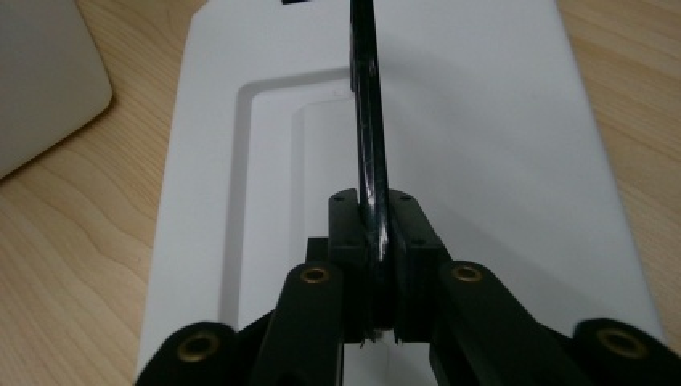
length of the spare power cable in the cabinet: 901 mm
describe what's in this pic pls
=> A black gripper is holding a thin, shiny black object above a white panel with a recessed area, on a light wood-grain surface, with the corner of another pale object at the upper left.
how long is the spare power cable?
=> The spare power cable is 901 mm long.
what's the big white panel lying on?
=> a light wood-grain surface
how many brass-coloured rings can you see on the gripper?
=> There are four brass-coloured rings.
Find the distance between the spot at column 307, row 267 and the camera.
=> 2.9 inches
